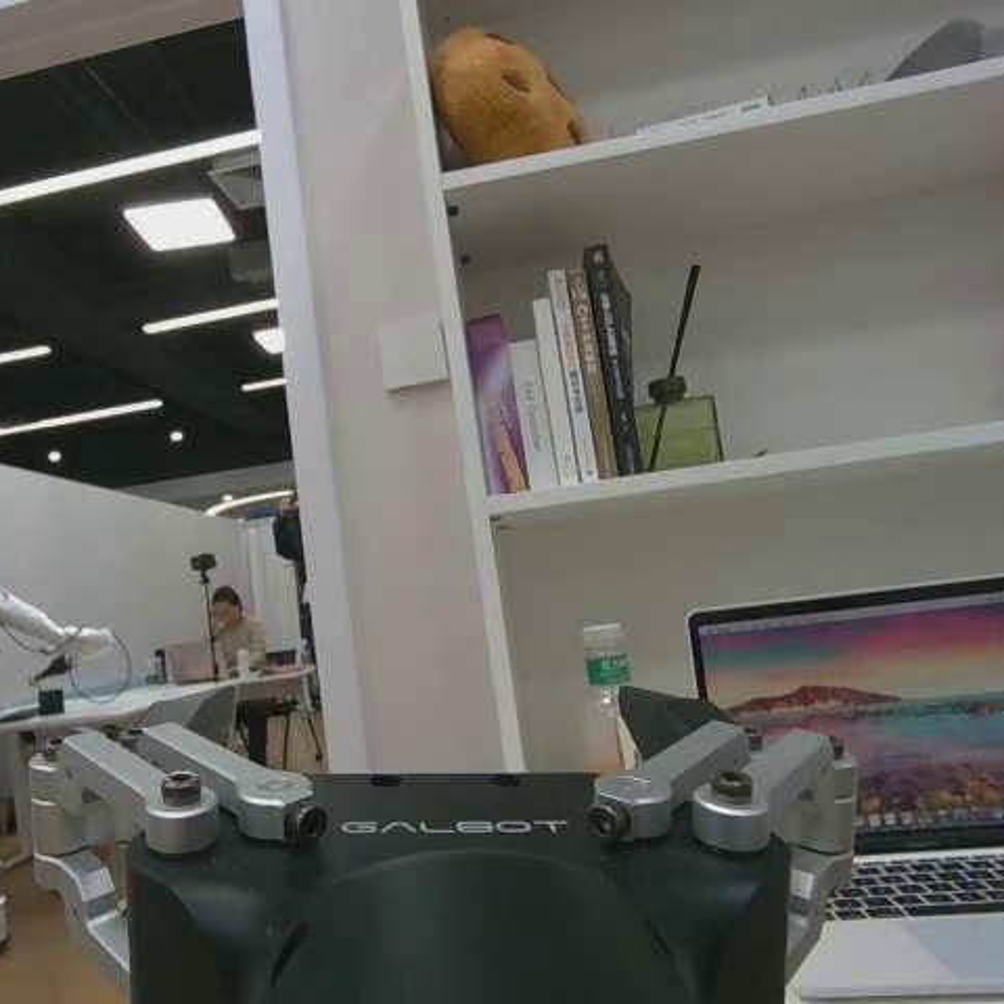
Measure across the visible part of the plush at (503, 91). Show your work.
Actual span ≈ 13.3 cm
Opposite edges: (440, 113), (551, 76)
Span in the image = √((551 - 440)² + (113 - 76)²) = 117 px
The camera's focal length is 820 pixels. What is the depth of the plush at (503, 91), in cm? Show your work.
Distance from the camera = focal length · actual span / span in the image = 820 · 13.3 / 117 = 93.2 cm
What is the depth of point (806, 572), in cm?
97.6
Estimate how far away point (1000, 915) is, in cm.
51.8
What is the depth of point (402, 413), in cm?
109.3
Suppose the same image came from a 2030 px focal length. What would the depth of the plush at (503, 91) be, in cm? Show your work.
Distance from the camera = focal length · actual span / span in the image = 2030 · 13.3 / 117 = 230.8 cm
